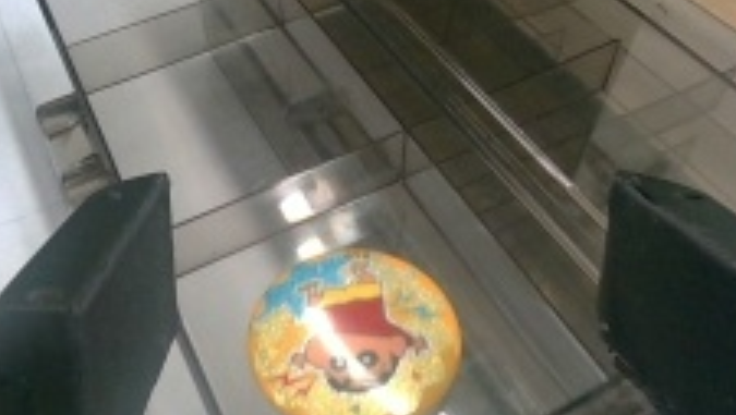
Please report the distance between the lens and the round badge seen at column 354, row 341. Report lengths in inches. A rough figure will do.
6in.

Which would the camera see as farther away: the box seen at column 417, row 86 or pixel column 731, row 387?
The box seen at column 417, row 86.

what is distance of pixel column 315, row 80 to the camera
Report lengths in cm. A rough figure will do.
21cm.

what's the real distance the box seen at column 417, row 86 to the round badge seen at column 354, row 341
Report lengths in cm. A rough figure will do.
6cm.

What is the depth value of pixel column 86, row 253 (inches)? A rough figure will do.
3in.

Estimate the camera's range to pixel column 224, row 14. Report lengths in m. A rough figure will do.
0.20m.

